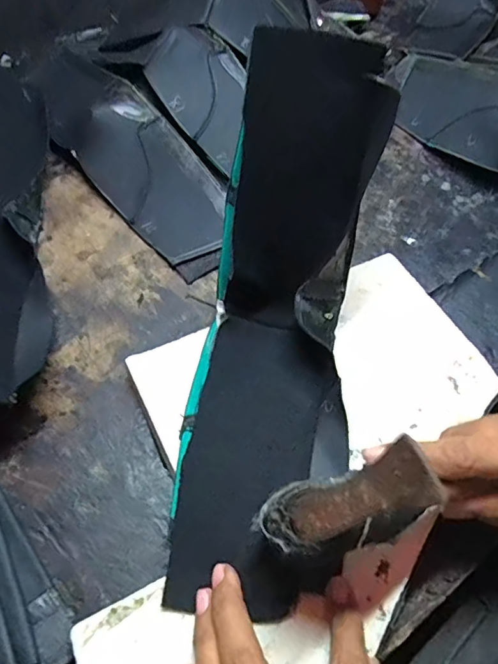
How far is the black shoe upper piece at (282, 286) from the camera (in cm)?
28.3
